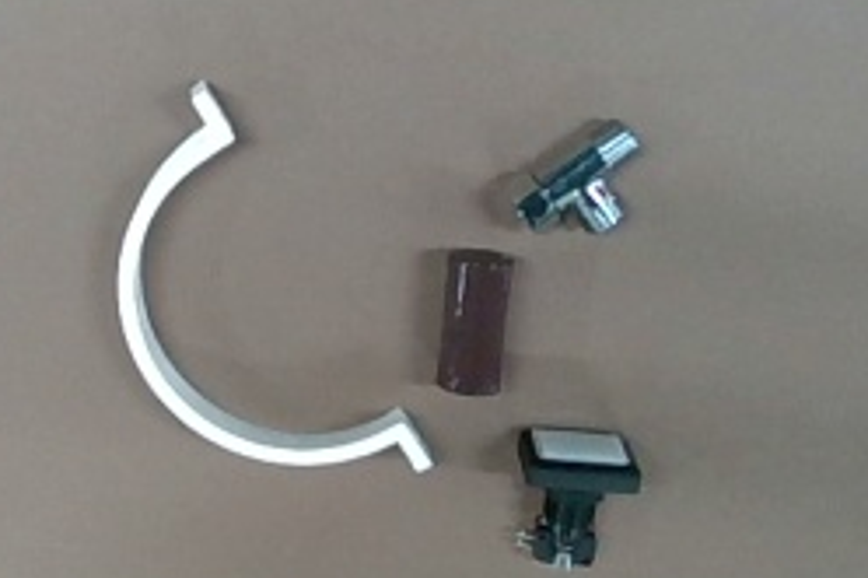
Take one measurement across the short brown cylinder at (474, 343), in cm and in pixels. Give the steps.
Real size ~ 6.4 cm
Opposite edges: (471, 395), (481, 251)
Size in the image = sqrt((481 - 471)**2 + (395 - 251)**2) = 144 px
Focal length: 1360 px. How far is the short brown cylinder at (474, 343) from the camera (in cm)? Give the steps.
Depth = focal length * real size / size in the image = 1360 * 6.4 / 144 = 60.4 cm
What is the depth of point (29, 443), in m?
0.642
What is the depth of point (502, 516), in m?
0.639
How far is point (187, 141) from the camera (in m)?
0.587
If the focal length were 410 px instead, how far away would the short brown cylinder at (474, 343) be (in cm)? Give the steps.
Depth = focal length * real size / size in the image = 410 * 6.4 / 144 = 18.2 cm
